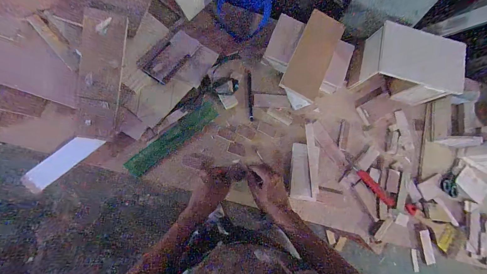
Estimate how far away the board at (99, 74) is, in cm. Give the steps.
Opposite edges: (106, 11), (92, 138)
Actual span ~ 27.1 cm
Span in pixels = sqrt((106 - 92)**2 + (138 - 11)**2) = 128 px
Focal length ~ 220 px
Depth = focal length * actual span / span in pixels = 220 * 27.1 / 128 = 46.6 cm
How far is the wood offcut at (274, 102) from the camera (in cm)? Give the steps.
Opposite edges: (253, 100), (289, 101)
Actual span ~ 9.4 cm
Span in pixels = sqrt((289 - 253)**2 + (101 - 100)**2) = 36 px
Depth = focal length * actual span / span in pixels = 220 * 9.4 / 36 = 57.4 cm
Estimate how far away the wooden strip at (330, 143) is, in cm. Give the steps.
Opposite edges: (312, 124), (345, 167)
Actual span ~ 14.3 cm
Span in pixels = sqrt((345 - 312)**2 + (167 - 124)**2) = 54 px
Depth = focal length * actual span / span in pixels = 220 * 14.3 / 54 = 58.3 cm
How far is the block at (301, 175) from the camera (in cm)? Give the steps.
Opposite edges: (301, 143), (301, 199)
Actual span ~ 14.1 cm
Span in pixels = 199 - 143 = 56 px
Depth = focal length * actual span / span in pixels = 220 * 14.1 / 56 = 55.4 cm
